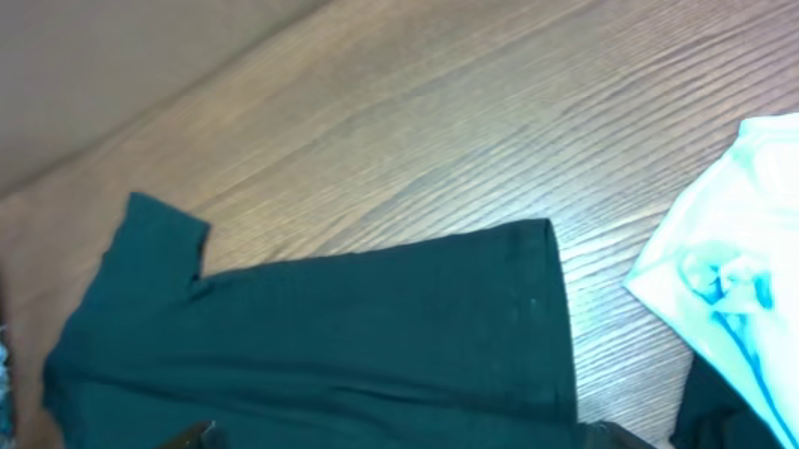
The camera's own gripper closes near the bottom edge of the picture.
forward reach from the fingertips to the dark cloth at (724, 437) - 0.183m.
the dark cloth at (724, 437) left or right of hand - Right.
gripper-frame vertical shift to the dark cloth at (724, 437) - 0.172m down.
